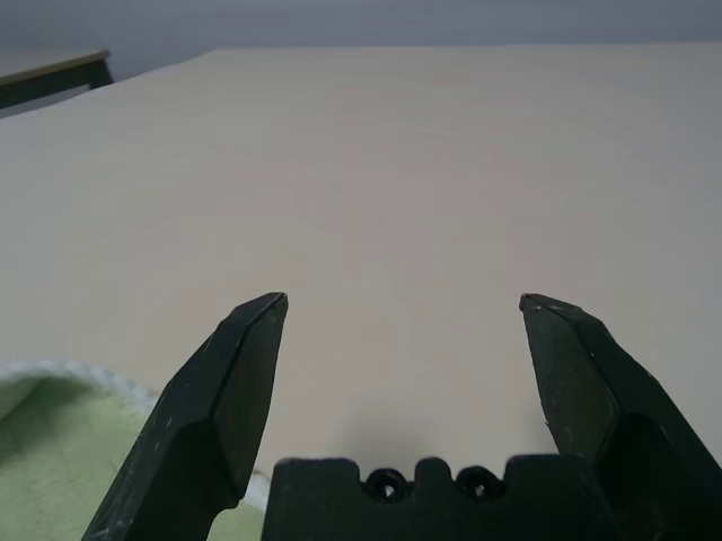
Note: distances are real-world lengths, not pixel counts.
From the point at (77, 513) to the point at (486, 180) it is 33.3 cm.
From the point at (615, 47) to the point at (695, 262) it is 63.3 cm.
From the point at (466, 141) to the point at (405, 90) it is 21.3 cm.
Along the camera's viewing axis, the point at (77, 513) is 16.0 cm out.
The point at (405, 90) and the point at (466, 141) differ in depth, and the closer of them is the point at (466, 141).
